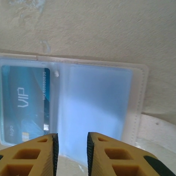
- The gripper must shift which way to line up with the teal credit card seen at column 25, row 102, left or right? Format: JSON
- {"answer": "left"}
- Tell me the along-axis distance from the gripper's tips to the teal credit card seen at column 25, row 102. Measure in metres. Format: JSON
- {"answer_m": 0.055}
